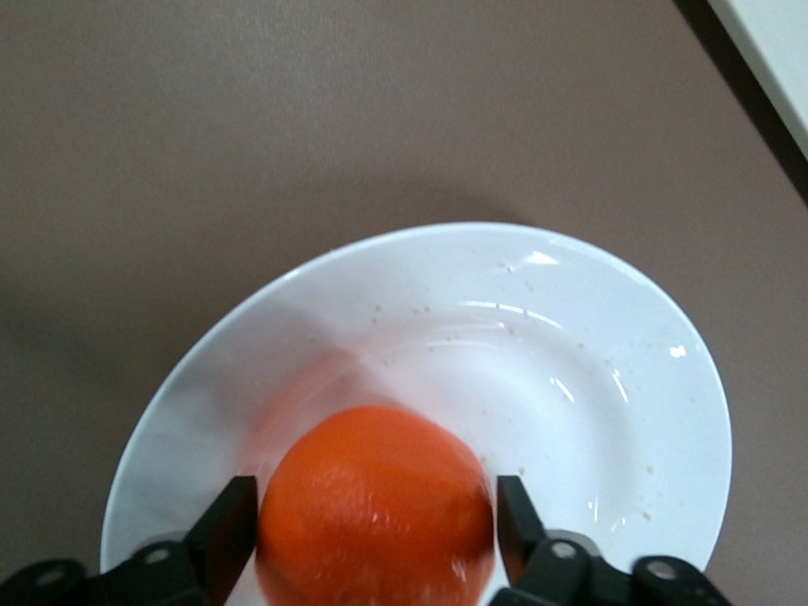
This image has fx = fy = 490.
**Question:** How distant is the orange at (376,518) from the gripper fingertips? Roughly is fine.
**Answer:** about 4 cm

